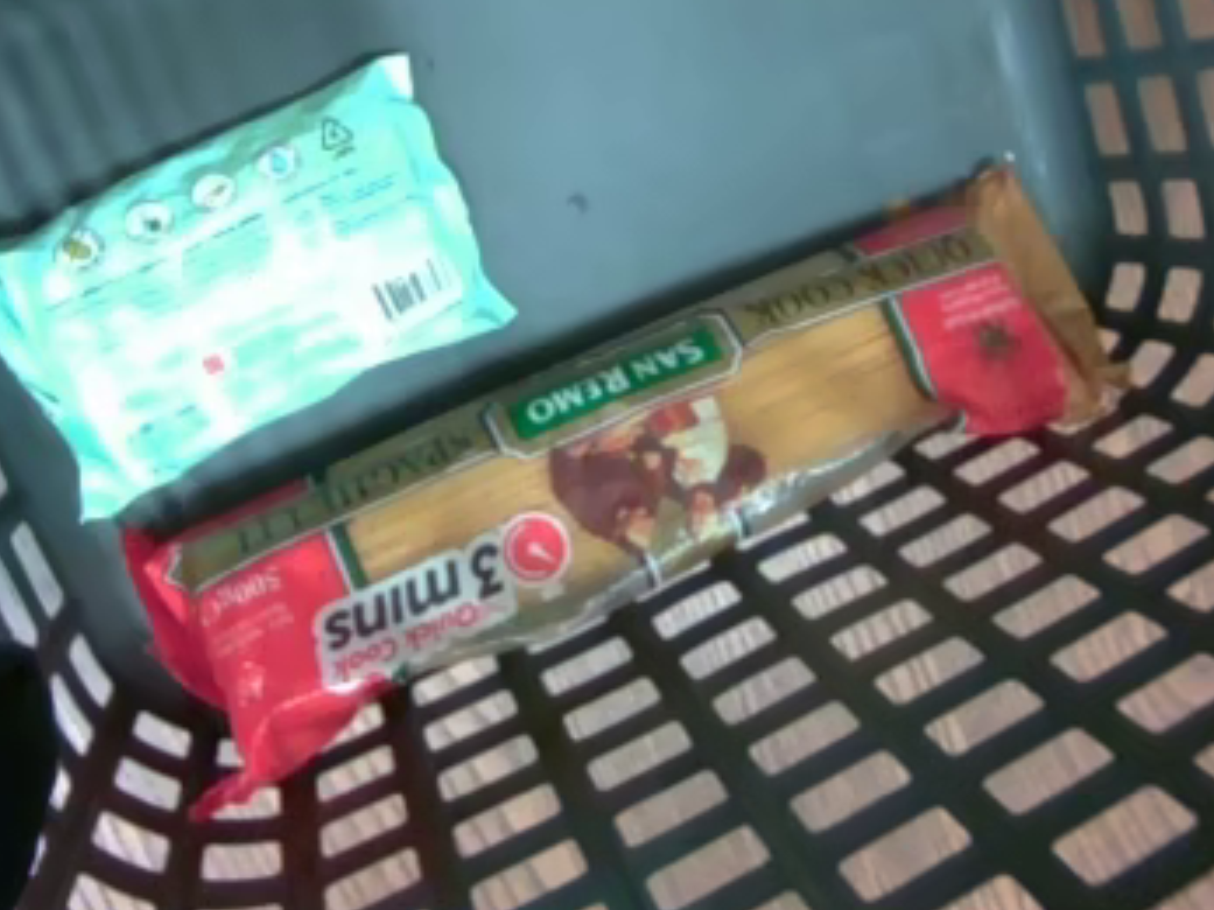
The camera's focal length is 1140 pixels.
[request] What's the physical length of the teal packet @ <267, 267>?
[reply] 12.7 centimetres.
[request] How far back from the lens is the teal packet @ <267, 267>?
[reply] Looks like 31.4 centimetres.
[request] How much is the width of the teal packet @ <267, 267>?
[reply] I'd say 7.7 centimetres.
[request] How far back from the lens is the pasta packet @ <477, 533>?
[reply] The camera is 31.6 centimetres from the pasta packet @ <477, 533>.
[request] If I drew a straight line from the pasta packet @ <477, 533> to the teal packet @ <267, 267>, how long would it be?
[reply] Roughly 9.4 centimetres in a straight line.
